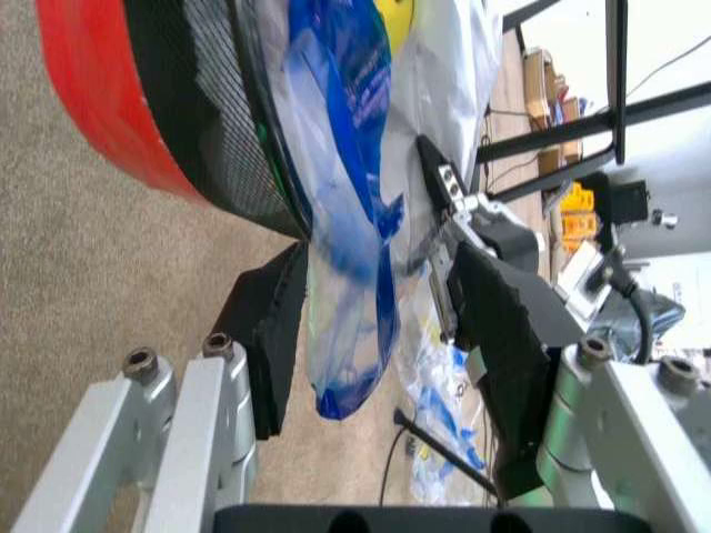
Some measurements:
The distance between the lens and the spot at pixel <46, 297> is thirty-six centimetres.
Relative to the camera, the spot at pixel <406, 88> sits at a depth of twenty-six centimetres.
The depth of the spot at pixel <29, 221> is thirty-five centimetres.
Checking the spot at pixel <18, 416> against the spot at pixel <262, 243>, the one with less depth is the spot at pixel <18, 416>.
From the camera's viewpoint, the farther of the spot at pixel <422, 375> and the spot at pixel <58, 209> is the spot at pixel <422, 375>.
